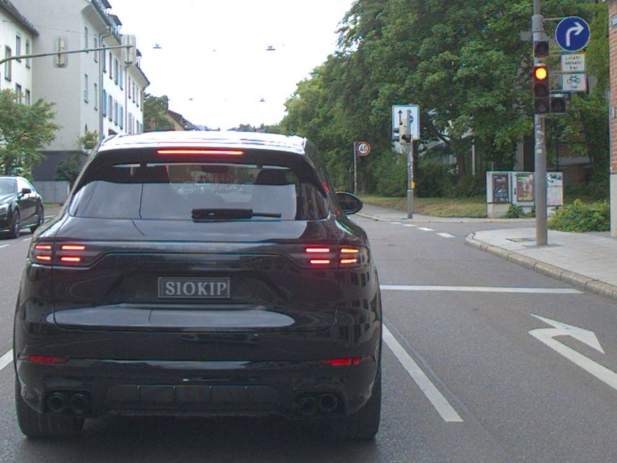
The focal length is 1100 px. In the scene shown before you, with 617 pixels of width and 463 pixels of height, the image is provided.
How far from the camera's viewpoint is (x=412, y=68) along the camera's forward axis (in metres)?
44.0

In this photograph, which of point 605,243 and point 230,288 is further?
point 605,243

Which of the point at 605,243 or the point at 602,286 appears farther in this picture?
the point at 605,243

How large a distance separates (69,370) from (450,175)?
164 ft

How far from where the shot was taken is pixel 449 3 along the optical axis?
49008mm

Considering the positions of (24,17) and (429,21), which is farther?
(24,17)

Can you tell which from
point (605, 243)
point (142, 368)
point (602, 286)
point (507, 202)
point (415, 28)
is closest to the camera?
point (142, 368)

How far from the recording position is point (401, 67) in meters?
43.9

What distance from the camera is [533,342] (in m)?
9.88

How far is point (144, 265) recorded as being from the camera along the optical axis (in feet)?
17.8

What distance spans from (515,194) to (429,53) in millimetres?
7761

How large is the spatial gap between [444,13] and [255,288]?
39.9 metres

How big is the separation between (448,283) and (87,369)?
376 inches

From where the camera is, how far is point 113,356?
5283 mm

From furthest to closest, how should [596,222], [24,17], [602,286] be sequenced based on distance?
[24,17]
[596,222]
[602,286]

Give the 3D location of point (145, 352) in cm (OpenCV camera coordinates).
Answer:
(-80, 56, 538)

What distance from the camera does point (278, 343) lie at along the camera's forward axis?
17.5 feet

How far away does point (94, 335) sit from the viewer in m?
5.25

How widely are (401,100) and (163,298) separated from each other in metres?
38.6

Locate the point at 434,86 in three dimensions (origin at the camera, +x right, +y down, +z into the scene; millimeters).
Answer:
(4743, -5233, 41223)

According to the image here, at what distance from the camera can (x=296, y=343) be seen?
5.31 metres

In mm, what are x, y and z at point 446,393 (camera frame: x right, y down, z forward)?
(926, 1028, 7463)

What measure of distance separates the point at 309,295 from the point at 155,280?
751mm
